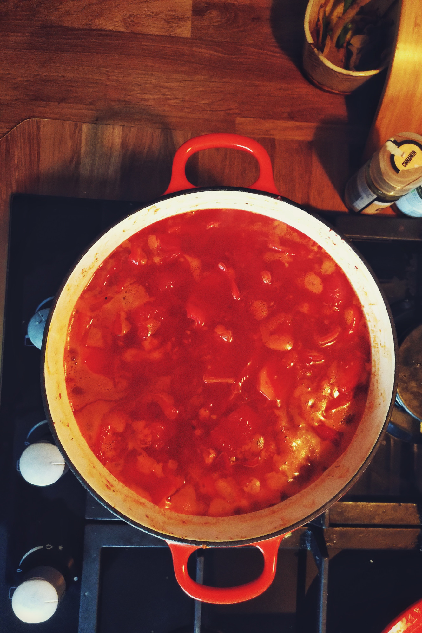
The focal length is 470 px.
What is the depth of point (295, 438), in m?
0.37
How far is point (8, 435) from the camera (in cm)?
41.9
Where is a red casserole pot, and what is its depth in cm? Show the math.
Position in the image: (290, 508)
Edges: (214, 603), (233, 134)
Size in the image = √((233 − 214)² + (603 − 134)²) = 469 px
True size ≈ 36.3 cm
Depth = focal length × true size ÷ size in the image = 470 × 36.3 ÷ 469 = 36.4 cm
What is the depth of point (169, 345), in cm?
37.3
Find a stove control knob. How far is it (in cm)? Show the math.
Position in the image: (38, 595)
Edges: (20, 619), (56, 570)
Size in the image = √((56 − 20)² + (619 − 570)²) = 61 px
True size ≈ 4.8 cm
Depth = focal length × true size ÷ size in the image = 470 × 4.8 ÷ 61 = 37.0 cm
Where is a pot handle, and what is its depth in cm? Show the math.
Position in the image: (221, 142)
Edges: (173, 160), (270, 160)
Size in the image = 270 − 173 = 97 px
True size ≈ 7.6 cm
Depth = focal length × true size ÷ size in the image = 470 × 7.6 ÷ 97 = 36.8 cm
